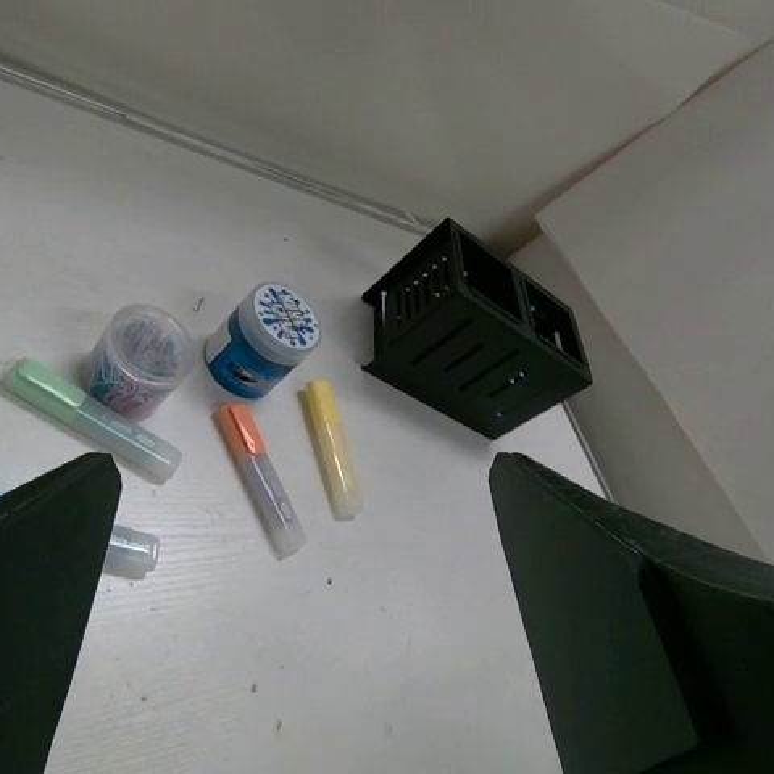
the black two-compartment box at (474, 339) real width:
0.22 meters
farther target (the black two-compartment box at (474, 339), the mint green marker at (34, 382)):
The black two-compartment box
